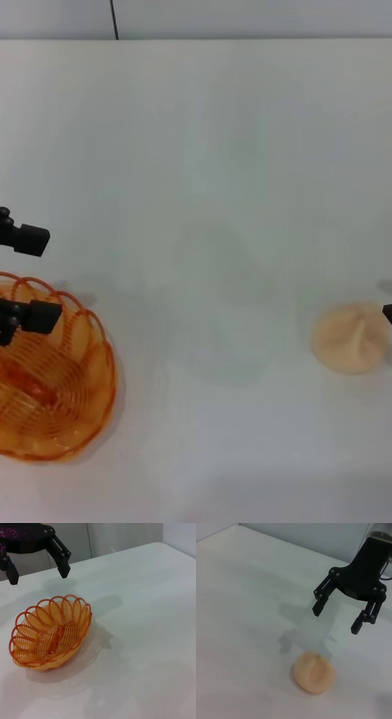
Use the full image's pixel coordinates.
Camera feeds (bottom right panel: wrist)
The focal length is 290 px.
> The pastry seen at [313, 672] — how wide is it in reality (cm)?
7 centimeters
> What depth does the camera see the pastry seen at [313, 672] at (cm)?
45 centimeters from the camera.
